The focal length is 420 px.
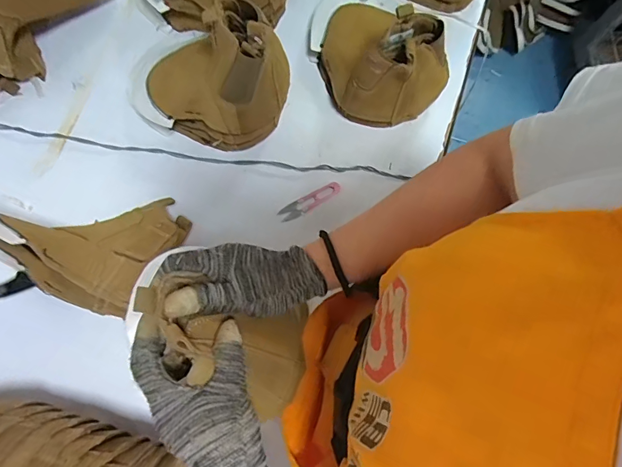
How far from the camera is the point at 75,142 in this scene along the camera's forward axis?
0.665 metres

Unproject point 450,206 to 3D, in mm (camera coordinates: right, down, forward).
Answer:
(117, -22, 354)

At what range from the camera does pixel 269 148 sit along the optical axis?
2.186 ft

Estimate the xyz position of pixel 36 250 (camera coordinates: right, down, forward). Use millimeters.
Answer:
(-320, 20, 494)

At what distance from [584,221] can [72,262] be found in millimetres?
531

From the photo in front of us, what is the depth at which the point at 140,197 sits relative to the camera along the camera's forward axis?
655 mm

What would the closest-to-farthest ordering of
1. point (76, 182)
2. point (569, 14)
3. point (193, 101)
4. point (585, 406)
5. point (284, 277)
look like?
point (585, 406)
point (284, 277)
point (193, 101)
point (76, 182)
point (569, 14)

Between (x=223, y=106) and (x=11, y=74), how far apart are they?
368 mm

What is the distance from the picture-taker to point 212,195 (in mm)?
656

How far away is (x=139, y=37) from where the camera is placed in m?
0.716

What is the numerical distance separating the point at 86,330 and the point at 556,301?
62.6 centimetres

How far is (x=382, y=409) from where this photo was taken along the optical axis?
291 millimetres

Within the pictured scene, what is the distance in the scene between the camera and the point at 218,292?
1.203 ft

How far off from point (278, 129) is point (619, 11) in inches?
52.67

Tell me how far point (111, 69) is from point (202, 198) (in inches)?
10.70

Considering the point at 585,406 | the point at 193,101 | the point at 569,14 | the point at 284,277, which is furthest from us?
the point at 569,14

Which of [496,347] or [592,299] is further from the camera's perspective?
[496,347]

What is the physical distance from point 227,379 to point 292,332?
10.6cm

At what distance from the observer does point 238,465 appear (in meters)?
0.320

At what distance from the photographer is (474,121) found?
156.8 centimetres

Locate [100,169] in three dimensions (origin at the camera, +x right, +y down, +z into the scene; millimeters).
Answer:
(-330, -100, 662)

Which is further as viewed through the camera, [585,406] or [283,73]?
[283,73]

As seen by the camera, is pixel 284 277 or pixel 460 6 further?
pixel 460 6
